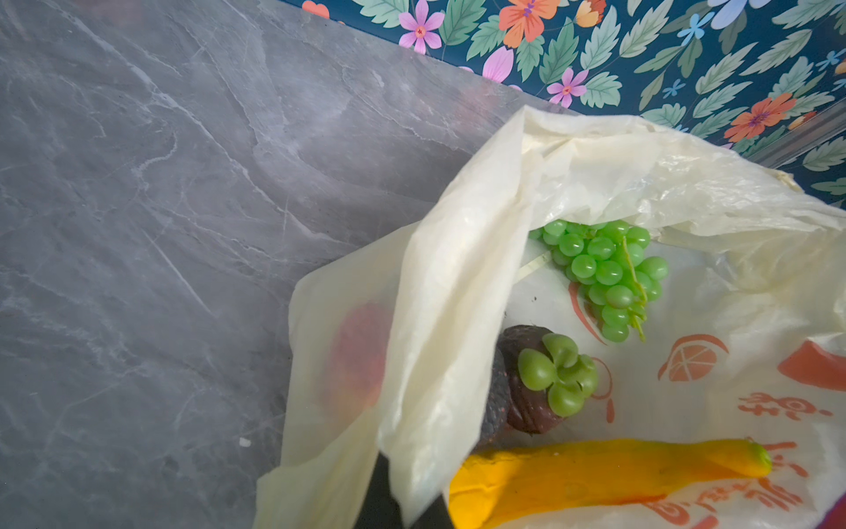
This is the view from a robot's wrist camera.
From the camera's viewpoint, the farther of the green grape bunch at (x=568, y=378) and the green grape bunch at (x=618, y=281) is the green grape bunch at (x=618, y=281).
